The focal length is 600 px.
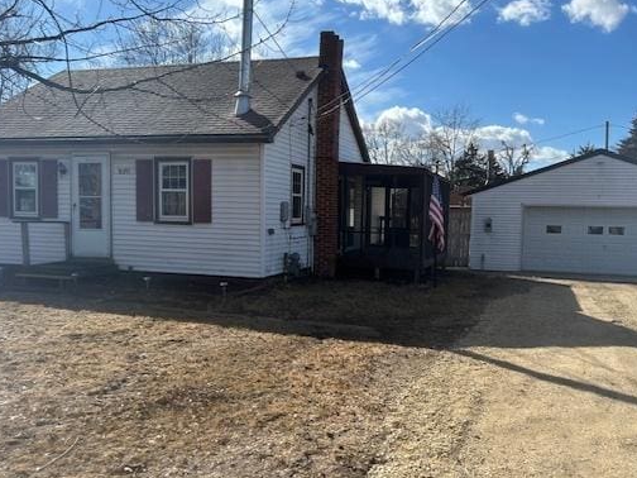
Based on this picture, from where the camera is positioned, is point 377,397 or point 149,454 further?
point 377,397

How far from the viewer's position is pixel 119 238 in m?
12.9

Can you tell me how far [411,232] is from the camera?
17.6 metres

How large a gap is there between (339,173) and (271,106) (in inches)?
116

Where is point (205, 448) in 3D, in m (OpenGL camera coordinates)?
(-0.79, -1.46, -4.19)

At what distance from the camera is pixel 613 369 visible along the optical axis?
21.7 ft

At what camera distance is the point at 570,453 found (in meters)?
4.23

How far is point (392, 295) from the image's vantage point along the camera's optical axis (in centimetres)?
1222

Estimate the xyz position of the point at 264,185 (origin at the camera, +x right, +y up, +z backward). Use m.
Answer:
(-1.06, 1.06, -11.95)

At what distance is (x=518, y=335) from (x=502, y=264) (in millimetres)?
11952

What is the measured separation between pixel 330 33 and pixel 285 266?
19.3ft

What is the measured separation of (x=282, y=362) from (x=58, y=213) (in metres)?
8.80

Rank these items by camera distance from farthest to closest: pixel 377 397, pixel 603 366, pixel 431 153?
1. pixel 431 153
2. pixel 603 366
3. pixel 377 397

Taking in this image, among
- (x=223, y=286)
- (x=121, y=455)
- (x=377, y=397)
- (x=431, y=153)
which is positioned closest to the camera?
(x=121, y=455)

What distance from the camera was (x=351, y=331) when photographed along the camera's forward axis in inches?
337

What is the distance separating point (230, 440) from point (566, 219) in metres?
17.6

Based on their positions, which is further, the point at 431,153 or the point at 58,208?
the point at 431,153

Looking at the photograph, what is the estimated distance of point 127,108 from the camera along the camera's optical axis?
1396 cm

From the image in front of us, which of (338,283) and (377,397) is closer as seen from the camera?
(377,397)

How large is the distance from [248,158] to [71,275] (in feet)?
13.4

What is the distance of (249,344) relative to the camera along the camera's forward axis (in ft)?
24.9

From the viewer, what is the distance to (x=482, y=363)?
269 inches

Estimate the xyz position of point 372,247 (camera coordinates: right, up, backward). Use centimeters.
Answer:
(153, -24, -1712)
